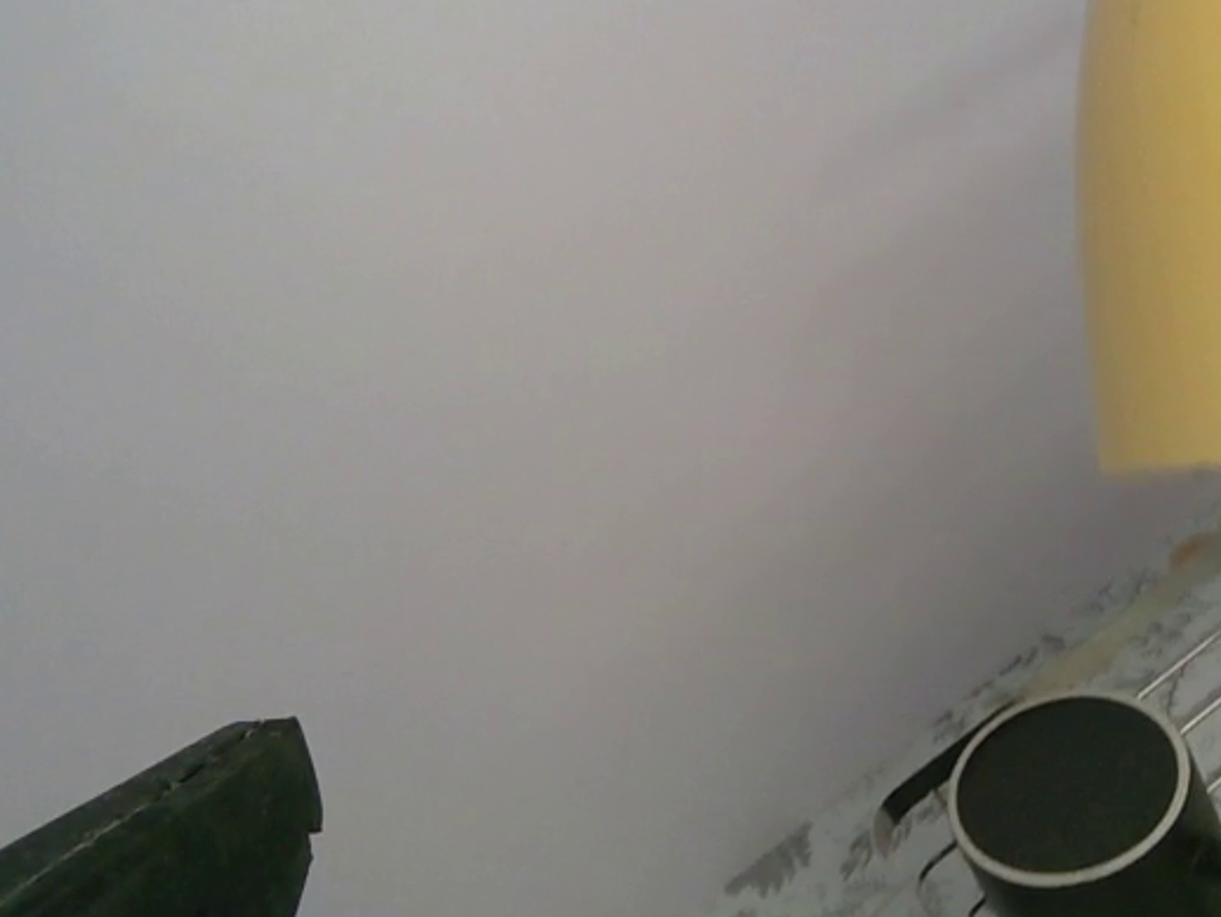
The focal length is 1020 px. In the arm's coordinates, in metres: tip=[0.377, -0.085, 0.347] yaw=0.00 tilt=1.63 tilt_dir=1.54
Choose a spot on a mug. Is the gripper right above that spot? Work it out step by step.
Mug: at (1123, 892)
Going straight down, the gripper lands: below the image
Offset right in the image ≈ 0.003 m
Offset up in the image ≈ 0.157 m
Image right, in the arm's axes = (cos(yaw), sin(yaw)) = (cos(0.00), sin(0.00)) = (1.000, 0.000)
Image up, in the arm's axes = (-sin(yaw), cos(yaw)) = (0.000, 1.000)
Move = offset right · image right + offset up · image up = 0.003 · (1.000, 0.000) + 0.157 · (0.000, 1.000) = (0.003, 0.157) m
Goal = tip + move = (0.377, -0.085) + (0.003, 0.157) = (0.380, 0.072) m
Length of the move = √(0.003² + 0.157²) = 0.157 m
Lined up (within 0.02 m)? 0.157 ≥ 0.02, so no
